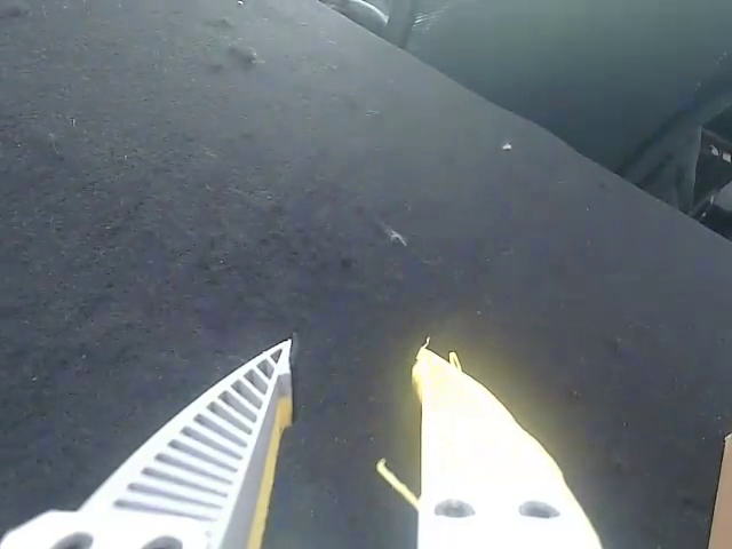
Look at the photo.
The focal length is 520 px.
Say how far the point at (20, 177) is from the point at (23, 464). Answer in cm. 14
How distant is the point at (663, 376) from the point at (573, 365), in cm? 5
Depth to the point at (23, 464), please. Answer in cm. 17
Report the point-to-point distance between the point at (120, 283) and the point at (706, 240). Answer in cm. 38
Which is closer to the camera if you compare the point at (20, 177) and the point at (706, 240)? point at (20, 177)
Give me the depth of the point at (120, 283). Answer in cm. 22
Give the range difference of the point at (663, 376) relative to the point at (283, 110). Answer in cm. -6
